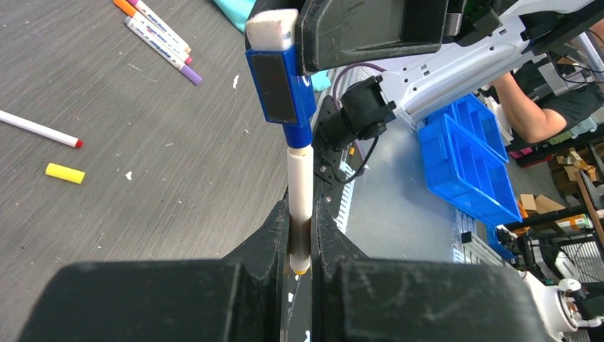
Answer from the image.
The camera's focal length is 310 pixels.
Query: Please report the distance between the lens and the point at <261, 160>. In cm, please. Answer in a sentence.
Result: Its depth is about 47 centimetres.
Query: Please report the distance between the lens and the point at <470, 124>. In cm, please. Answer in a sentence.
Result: Its depth is about 97 centimetres.
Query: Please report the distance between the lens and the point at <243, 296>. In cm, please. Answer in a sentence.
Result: Its depth is about 4 centimetres.
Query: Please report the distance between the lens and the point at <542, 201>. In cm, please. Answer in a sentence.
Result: Its depth is about 375 centimetres.
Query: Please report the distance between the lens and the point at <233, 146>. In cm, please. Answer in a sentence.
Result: Its depth is about 45 centimetres.
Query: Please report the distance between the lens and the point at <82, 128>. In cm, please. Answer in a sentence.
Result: Its depth is about 33 centimetres.
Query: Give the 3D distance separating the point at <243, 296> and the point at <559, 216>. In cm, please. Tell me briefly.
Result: About 408 centimetres apart.
